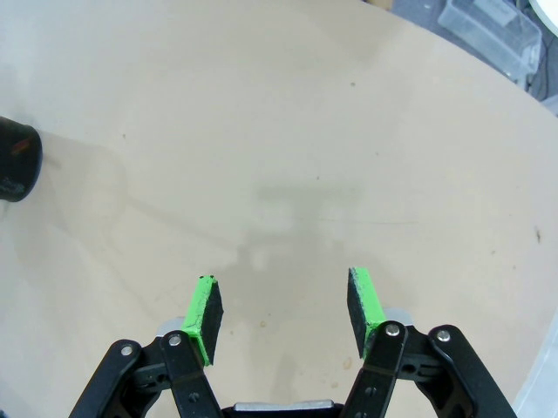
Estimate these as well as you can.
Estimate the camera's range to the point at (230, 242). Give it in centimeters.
about 24.1 centimeters
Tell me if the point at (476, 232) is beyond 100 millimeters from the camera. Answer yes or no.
yes
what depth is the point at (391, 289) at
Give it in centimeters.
about 24.2 centimeters
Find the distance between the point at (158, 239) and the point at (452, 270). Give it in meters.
about 0.249 meters
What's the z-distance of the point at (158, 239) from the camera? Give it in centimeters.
about 24.0 centimeters
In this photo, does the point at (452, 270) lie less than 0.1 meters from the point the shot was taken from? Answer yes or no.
no
